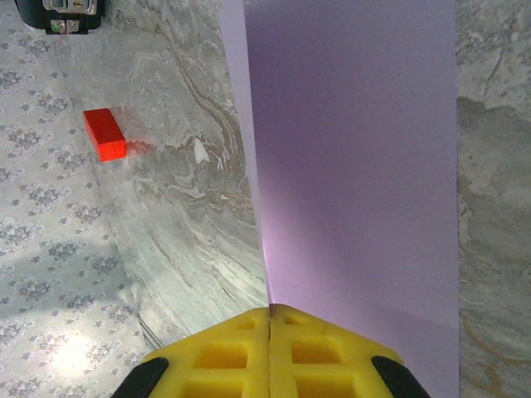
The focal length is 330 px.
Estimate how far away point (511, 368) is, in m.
0.096
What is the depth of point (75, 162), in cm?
66.8
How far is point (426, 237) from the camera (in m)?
0.106
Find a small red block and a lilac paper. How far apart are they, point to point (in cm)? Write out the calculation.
Small red block: pixel (104, 132), depth ≈ 37.8 cm
Lilac paper: pixel (354, 78), depth ≈ 11.1 cm
Difference in the image plane ≈ 22.4 cm
Depth difference = 37.8 − 11.1 = 26.7 cm
Distance = √(difference in the image plane² + depth difference²) = √(22.4² + 26.7²) = 34.9 cm
